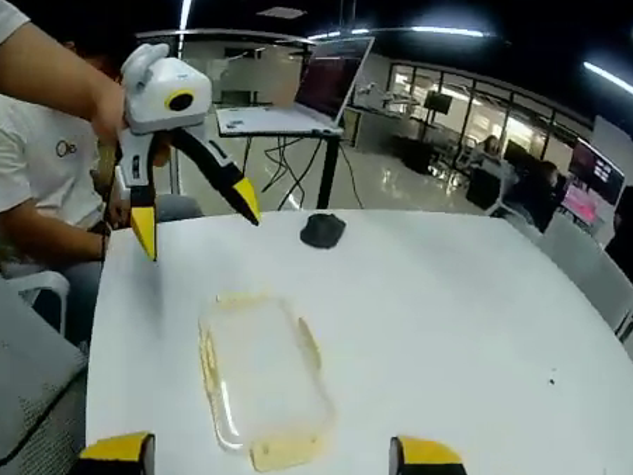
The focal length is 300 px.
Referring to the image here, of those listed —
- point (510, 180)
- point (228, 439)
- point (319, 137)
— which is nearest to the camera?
point (228, 439)

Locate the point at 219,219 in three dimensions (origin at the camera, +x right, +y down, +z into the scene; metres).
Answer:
(-0.167, -0.034, 0.499)

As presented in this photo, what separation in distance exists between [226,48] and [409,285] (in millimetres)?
5702

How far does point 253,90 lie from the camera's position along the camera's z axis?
15.969 feet

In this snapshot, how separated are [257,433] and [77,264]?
597mm

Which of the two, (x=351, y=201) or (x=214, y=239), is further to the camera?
(x=351, y=201)

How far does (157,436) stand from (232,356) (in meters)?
0.110

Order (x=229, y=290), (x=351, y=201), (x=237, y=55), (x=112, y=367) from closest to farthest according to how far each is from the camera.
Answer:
(x=112, y=367) < (x=229, y=290) < (x=351, y=201) < (x=237, y=55)

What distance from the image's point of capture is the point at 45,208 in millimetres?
484

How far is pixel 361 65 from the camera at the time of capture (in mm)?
568

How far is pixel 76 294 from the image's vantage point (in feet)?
1.511

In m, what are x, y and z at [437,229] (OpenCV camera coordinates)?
(0.281, -0.027, 0.652)

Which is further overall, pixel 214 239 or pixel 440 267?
pixel 440 267

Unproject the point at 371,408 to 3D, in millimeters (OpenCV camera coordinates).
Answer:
(58, 158, 246)

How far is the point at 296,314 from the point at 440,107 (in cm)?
464.6

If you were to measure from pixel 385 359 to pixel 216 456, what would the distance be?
204 millimetres

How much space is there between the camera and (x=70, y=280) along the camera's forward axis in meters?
0.473

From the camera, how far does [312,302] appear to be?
35.9 centimetres

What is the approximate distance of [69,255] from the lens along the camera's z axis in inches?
19.47

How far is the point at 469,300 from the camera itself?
439mm

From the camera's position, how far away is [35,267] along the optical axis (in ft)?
1.456

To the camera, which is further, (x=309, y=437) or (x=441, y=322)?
(x=441, y=322)

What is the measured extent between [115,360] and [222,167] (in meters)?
0.224
